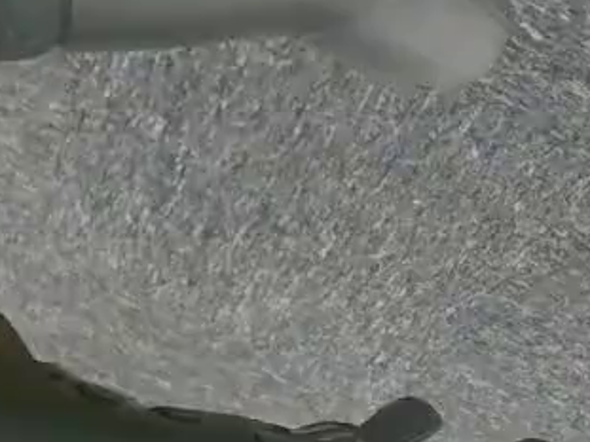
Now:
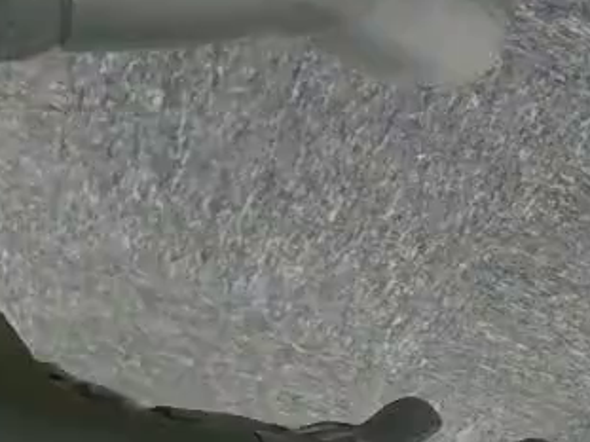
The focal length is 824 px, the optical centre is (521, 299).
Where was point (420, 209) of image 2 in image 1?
[411, 252]
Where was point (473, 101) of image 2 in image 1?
[473, 152]
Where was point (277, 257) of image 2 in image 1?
[265, 288]
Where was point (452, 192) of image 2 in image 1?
[445, 238]
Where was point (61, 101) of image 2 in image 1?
[61, 121]
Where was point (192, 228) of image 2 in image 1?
[181, 254]
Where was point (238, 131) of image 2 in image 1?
[236, 164]
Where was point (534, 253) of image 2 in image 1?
[521, 303]
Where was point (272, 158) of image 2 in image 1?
[268, 192]
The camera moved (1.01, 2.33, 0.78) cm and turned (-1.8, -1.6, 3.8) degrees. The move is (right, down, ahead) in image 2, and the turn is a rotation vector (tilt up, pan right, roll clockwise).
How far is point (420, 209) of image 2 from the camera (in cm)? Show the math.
Match in image 1: (411, 252)
Lens distortion: small
Without the rotation = (411, 252) rotated by (1.8, 1.6, -3.8) degrees = (430, 233)
Parallax in y = 233 − 209 = 24 px
Pixels from centre = 233 − 299 = -66 px
Depth = (focal length × move down − pixels from centre × move ahead) / parallax = (824 × 2.33 − (-66) × 0.78) / 24 = (1919.92 − (-51.48)) / 24 = 1971.4 / 24 = 82.1 cm
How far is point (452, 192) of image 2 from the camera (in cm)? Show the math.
Match in image 1: (445, 238)
Lens distortion: small
Without the rotation = (445, 238) rotated by (1.8, 1.6, -3.8) degrees = (463, 217)
Parallax in y = 217 − 192 = 25 px
Pixels from centre = 217 − 299 = -82 px
Depth = (focal length × move down − pixels from centre × move ahead) / parallax = (824 × 2.33 − (-82) × 0.78) / 25 = (1919.92 − (-63.96)) / 25 = 1983.88 / 25 = 79.4 cm
